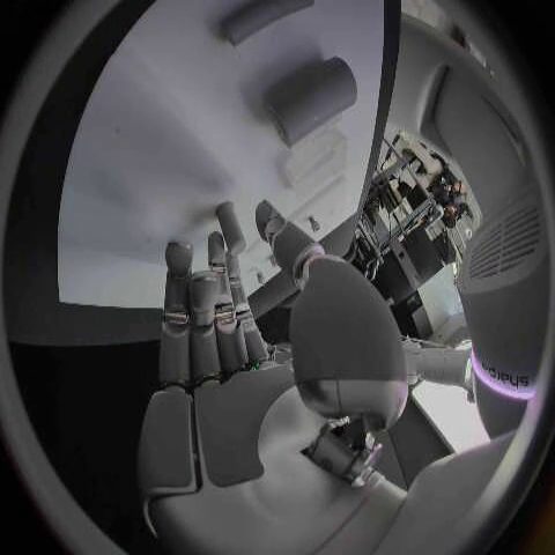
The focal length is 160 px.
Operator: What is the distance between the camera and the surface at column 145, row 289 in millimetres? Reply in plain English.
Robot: Roughly 169 mm.
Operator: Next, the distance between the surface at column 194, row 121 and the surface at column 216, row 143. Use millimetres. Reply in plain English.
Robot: They're about 22 mm apart.
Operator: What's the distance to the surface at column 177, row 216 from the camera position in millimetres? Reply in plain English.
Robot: About 114 mm from the camera.
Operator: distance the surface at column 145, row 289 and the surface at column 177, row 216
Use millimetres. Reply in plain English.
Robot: Approximately 122 mm.
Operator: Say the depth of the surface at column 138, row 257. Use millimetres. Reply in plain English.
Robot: About 119 mm.
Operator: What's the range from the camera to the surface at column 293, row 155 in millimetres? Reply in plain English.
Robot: About 133 mm from the camera.
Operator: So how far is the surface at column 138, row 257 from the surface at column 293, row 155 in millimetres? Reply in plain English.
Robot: roughly 173 mm
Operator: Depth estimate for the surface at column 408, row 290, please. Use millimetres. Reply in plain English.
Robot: Depth: 917 mm.
